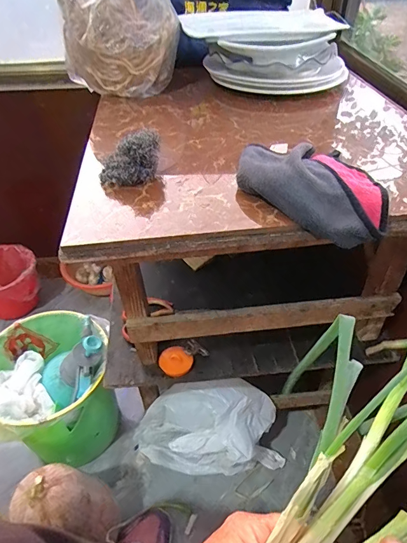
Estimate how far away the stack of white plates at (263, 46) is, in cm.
76.6
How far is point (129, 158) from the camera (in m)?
0.46
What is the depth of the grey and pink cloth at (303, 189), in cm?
44.0
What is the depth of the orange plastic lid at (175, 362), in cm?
63.4
